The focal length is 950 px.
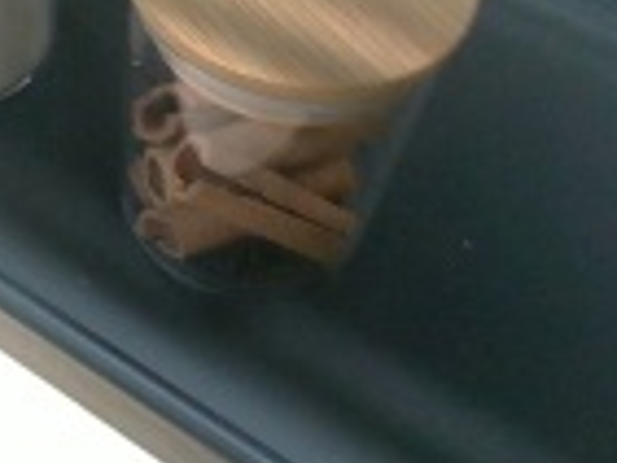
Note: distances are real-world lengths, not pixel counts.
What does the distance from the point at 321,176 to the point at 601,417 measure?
8.6 cm

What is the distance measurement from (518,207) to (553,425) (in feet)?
0.18

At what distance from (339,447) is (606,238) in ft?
0.29

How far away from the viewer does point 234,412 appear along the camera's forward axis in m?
0.20

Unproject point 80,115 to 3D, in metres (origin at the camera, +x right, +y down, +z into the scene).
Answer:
(-0.058, -0.029, 0.237)

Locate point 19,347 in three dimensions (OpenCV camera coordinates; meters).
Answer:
(-0.065, 0.026, 0.211)

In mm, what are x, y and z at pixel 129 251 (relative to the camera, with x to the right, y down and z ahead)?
(-42, 5, 220)

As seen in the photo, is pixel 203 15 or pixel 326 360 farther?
pixel 326 360

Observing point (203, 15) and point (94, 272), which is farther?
point (94, 272)

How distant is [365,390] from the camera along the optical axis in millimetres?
214

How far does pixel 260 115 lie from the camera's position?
16.7cm

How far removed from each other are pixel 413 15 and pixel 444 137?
0.293 feet

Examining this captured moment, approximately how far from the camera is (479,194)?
0.25 m

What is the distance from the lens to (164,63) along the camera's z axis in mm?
165

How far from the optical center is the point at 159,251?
21.5 centimetres

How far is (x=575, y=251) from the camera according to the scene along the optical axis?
24.4 centimetres

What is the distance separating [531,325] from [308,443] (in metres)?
0.06

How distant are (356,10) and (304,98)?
0.02 m

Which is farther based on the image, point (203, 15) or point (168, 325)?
point (168, 325)

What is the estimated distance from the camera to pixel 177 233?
0.20 metres

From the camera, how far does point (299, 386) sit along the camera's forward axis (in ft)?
0.69
